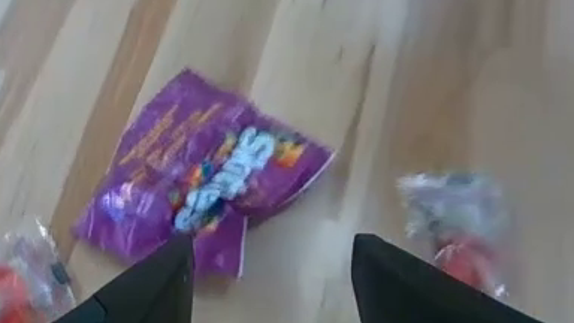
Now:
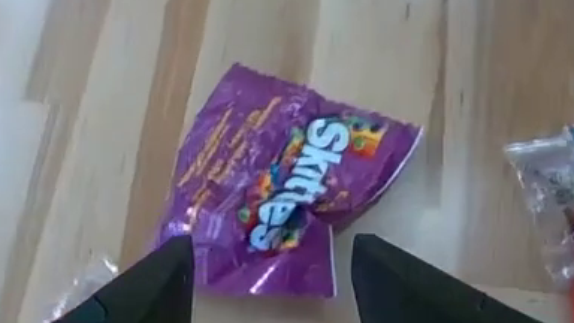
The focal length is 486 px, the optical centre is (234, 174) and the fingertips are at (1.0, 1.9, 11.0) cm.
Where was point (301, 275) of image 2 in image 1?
[214, 256]
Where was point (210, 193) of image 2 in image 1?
[145, 175]
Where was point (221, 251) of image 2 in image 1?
[148, 226]
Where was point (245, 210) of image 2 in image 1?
[175, 193]
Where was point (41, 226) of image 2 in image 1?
out of view
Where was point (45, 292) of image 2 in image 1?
out of view
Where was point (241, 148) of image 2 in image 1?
[179, 141]
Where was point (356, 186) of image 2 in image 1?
[272, 190]
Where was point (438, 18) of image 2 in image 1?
[364, 64]
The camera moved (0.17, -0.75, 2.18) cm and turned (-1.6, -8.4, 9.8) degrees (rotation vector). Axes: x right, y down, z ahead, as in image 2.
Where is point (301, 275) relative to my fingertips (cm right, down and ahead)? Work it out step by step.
Same point in image 1: (214, 256)
Lens distortion: small
Corrected for the turn = (214, 256) rotated by (1.6, 8.4, -9.8) degrees = (298, 239)
Parallax in y = 239 - 275 = -36 px
Pixels from centre = 239 - 174 = 65 px
Depth = (focal length * move down - pixels from centre * move ahead) / parallax = (486 * (-0.75) - 65 * 2.18) / (-36) = (-364.5 - 141.7) / (-36) = -506.2 / (-36) = 14.1 cm
Right of the camera = (x - centre x) * depth / focal length = (301 - 234) * 14.1 / 486 = 1.9 cm
Down from the camera = (y - centre y) * depth / focal length = (275 - 174) * 14.1 / 486 = 2.9 cm
From the fingertips = (right, down, depth) - fingertips = (1.9, 2.9, 14.1) - (1.0, 1.9, 11.0) = (0.9, 1.0, 3.1) cm
Would the fingertips close on that exact spot? no
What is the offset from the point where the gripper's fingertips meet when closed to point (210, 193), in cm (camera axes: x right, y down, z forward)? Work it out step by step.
Same point in image 1: (145, 175)
Lens distortion: small
Corrected for the turn = (145, 175) rotated by (1.6, 8.4, -9.8) degrees = (217, 170)
Parallax in y = 170 - 193 = -23 px
Pixels from centre = 170 - 174 = -4 px
Depth = (focal length * move down - pixels from centre * move ahead) / parallax = (486 * (-0.75) - (-4) * 2.18) / (-23) = (-364.5 - (-8.72)) / (-23) = -355.78 / (-23) = 15.5 cm
Right of the camera = (x - centre x) * depth / focal length = (210 - 234) * 15.5 / 486 = -0.8 cm
Down from the camera = (y - centre y) * depth / focal length = (193 - 174) * 15.5 / 486 = 0.6 cm
From the fingertips = (right, down, depth) - fingertips = (-0.8, 0.6, 15.5) - (1.0, 1.9, 11.0) = (-1.8, -1.3, 4.5) cm
Would the fingertips close on that exact spot? no
